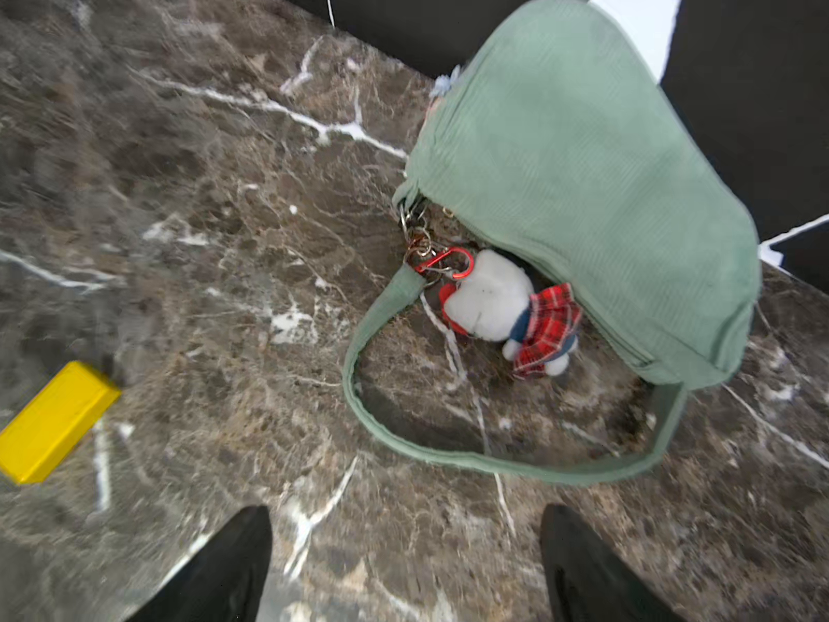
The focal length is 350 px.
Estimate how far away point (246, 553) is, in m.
0.079
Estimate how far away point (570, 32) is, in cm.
19.0
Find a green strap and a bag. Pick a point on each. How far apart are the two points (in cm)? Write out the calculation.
Green strap: pixel (608, 469), depth ≈ 21.9 cm
Bag: pixel (556, 152), depth ≈ 21.0 cm
Difference in the image plane ≈ 18.6 cm
Depth difference = 21.9 - 21.0 = 0.9 cm
Distance = sqrt(difference in the image plane^2 + depth difference^2) = sqrt(18.6^2 + 0.9^2) = 18.6 cm
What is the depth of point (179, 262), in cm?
24.4
